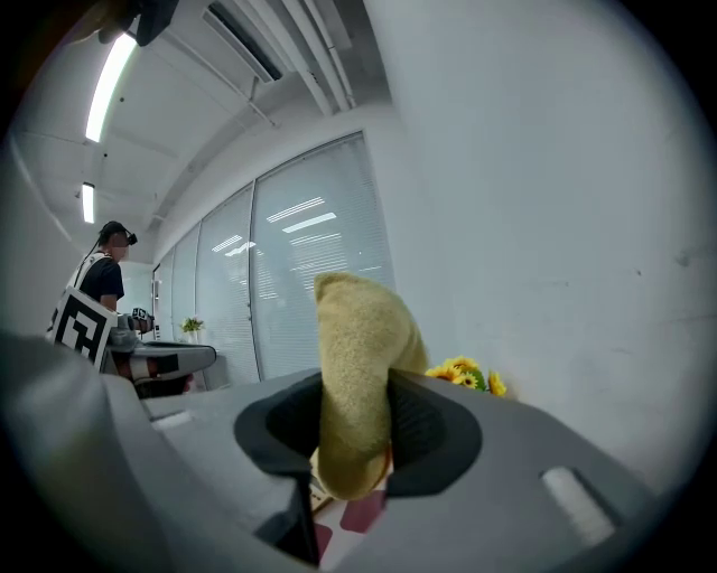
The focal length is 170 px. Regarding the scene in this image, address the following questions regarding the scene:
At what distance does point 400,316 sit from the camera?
0.104 metres

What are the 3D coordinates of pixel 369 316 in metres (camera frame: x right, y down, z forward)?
(0.006, 0.019, 0.099)

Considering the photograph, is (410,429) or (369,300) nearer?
(410,429)

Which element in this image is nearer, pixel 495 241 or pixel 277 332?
pixel 495 241

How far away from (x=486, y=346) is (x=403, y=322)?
0.473 meters

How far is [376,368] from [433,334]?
0.795m

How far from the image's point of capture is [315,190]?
109.0cm

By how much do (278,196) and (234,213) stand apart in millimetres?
592

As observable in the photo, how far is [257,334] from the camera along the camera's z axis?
1.131 metres

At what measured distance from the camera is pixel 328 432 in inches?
2.87

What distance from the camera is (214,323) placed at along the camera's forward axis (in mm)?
1333

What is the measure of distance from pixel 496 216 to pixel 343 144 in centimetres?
128.4

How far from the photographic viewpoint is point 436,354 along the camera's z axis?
75.7cm

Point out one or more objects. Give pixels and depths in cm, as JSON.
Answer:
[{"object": "cloth", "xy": [355, 358], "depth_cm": 8.8}]

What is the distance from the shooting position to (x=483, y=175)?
263 millimetres

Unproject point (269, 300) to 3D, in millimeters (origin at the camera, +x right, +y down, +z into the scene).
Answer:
(-639, 116, 1116)

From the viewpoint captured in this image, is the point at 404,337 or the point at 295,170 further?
the point at 295,170

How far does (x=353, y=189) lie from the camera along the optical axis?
1.000 m
